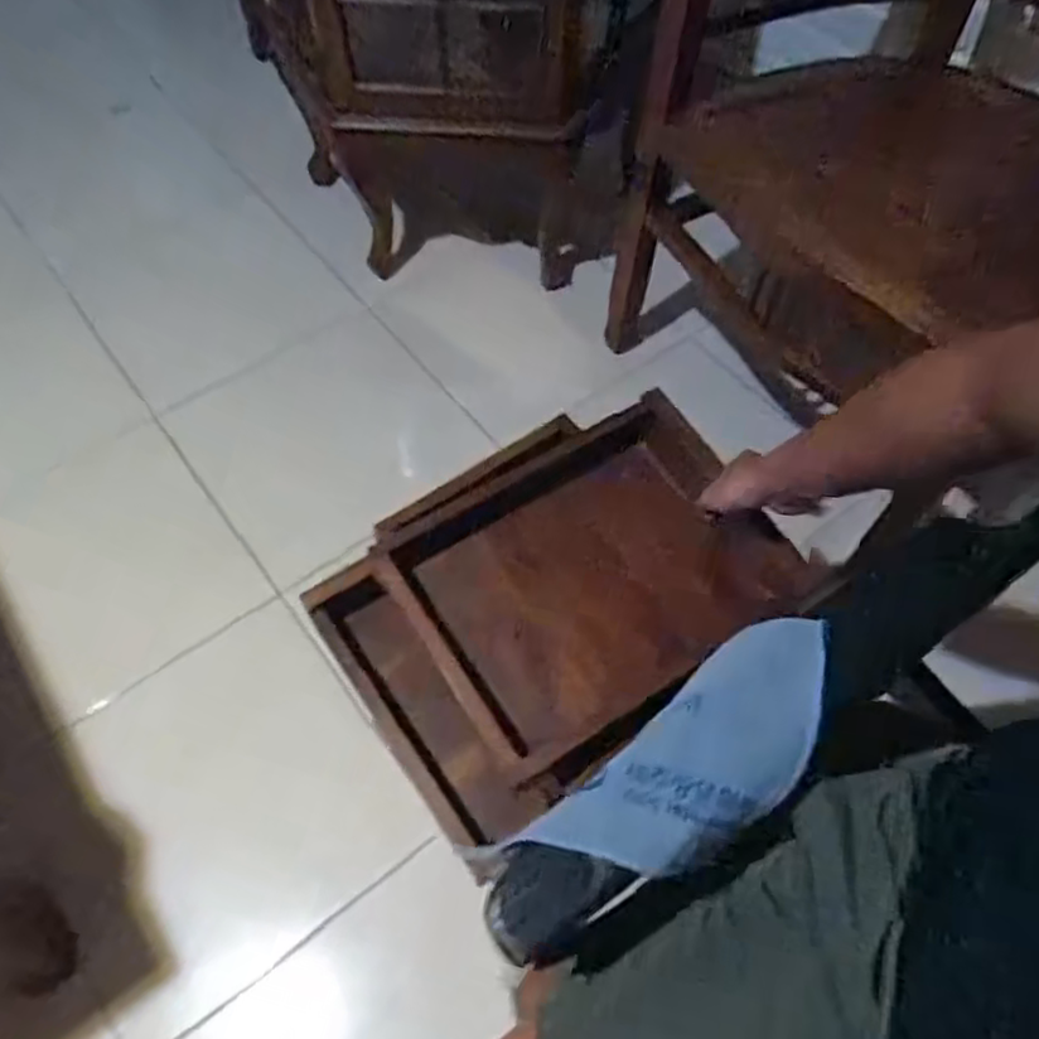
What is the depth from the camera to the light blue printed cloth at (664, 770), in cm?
43.2
